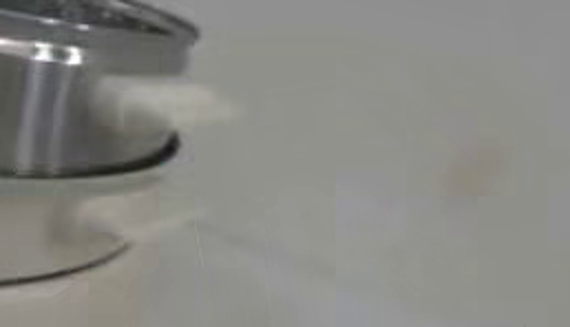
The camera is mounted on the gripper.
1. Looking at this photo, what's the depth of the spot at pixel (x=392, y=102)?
67 cm
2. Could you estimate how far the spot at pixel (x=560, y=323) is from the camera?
66 cm
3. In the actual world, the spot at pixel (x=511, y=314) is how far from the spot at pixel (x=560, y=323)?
5 cm
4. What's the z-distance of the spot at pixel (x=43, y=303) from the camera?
33 cm
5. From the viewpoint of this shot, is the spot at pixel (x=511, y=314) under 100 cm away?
yes
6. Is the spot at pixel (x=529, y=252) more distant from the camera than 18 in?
yes
